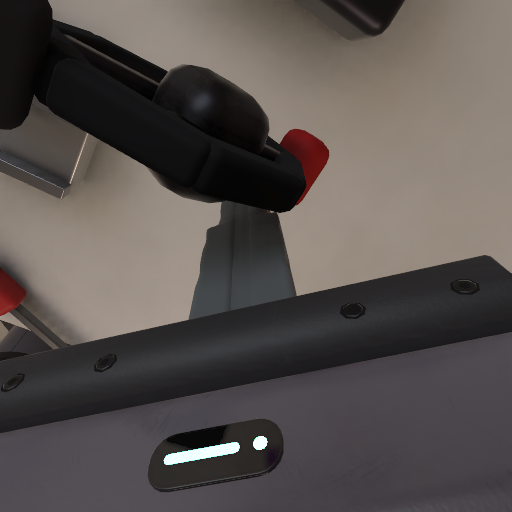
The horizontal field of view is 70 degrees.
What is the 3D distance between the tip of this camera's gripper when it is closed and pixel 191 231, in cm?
10.1

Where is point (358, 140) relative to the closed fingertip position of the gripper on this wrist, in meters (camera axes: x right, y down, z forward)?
(0.074, -0.057, 0.064)

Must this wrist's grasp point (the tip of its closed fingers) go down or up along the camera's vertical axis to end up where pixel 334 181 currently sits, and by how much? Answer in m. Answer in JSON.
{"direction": "up", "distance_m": 0.031}

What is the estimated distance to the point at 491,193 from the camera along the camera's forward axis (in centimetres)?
27.1

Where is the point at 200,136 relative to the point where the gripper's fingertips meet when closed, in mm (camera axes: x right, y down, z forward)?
(-8, -3, -107)

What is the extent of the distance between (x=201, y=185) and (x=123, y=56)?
78 mm

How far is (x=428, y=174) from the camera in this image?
0.861 ft

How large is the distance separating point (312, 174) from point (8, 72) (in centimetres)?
10.2

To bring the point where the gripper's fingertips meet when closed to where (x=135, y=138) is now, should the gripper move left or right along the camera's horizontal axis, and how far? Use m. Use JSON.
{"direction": "left", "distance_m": 0.021}

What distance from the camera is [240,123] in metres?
0.094

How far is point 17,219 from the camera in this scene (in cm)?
26.4

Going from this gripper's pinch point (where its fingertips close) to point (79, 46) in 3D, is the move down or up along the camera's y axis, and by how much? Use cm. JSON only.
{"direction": "up", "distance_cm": 3.4}

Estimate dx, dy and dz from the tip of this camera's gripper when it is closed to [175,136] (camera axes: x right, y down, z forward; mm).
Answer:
(-13, -2, -109)

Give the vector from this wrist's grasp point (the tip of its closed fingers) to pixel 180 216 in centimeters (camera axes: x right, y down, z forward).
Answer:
(-5.2, -0.7, 8.4)

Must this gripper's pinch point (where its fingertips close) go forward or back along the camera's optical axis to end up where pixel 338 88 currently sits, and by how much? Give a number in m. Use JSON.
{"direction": "forward", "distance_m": 0.049}

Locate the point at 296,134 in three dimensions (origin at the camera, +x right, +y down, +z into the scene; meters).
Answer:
(0.016, -0.047, 0.139)

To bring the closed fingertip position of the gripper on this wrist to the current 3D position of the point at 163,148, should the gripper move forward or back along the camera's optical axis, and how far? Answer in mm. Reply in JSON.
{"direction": "back", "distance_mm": 108}

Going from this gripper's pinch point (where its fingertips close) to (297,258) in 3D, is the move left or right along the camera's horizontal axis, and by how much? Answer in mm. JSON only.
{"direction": "right", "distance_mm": 37}

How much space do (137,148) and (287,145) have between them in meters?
0.077

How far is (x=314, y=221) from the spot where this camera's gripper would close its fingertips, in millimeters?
103
